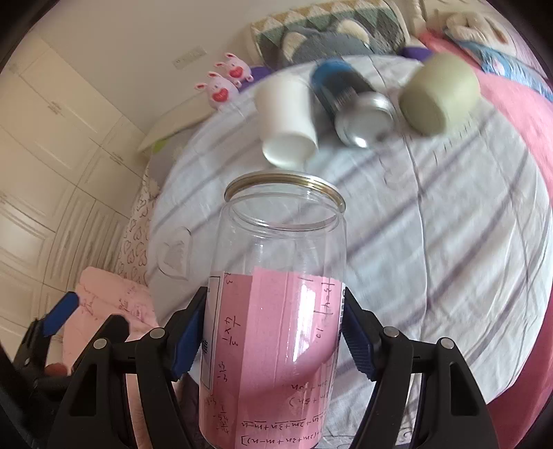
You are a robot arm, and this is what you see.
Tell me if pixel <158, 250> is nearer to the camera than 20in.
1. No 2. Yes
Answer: 2.
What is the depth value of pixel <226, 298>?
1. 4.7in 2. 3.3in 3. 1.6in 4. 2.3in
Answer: 2.
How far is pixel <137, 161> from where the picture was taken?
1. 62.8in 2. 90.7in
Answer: 1.
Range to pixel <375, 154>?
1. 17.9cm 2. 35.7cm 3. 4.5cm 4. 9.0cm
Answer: 1.
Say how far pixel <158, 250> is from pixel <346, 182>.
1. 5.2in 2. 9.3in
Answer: 2.
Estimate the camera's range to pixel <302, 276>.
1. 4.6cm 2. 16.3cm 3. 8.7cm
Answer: 3.
